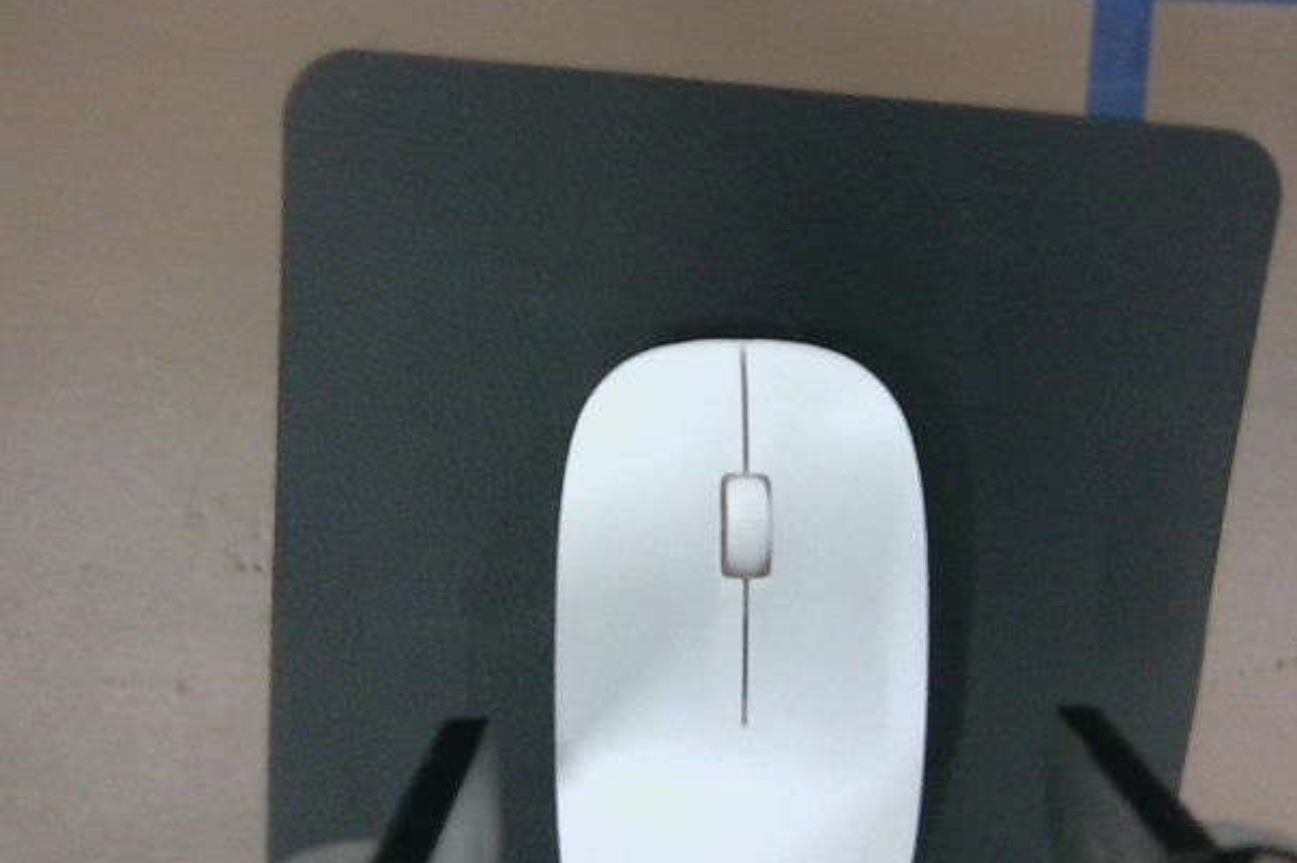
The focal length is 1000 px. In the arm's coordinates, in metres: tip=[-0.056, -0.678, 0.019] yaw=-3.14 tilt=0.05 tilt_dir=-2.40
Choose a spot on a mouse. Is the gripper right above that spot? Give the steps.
Mouse: at (741, 600)
Spot straight below the gripper: (765, 743)
Error right in the image ≈ -0.004 m
Error up in the image ≈ 0.026 m
Image right, in the arm's axes = (cos(yaw), sin(yaw)) = (cos(-3.14), sin(-3.14)) = (-1.000, -0.002)
Image up, in the arm's axes = (-sin(yaw), cos(yaw)) = (0.002, -1.000)
Move = error right * image right + error up * image up = -0.004 * (-1.000, -0.002) + 0.026 * (0.002, -1.000) = (0.004, -0.026) m
Target = tip + move = (-0.056, -0.678) + (0.004, -0.026) = (-0.052, -0.704) m
Length of the move = sqrt(0.004^2 + (-0.026)^2) = 0.026 m
Lined up (within 0.02 m)? 0.026 >= 0.02, so no
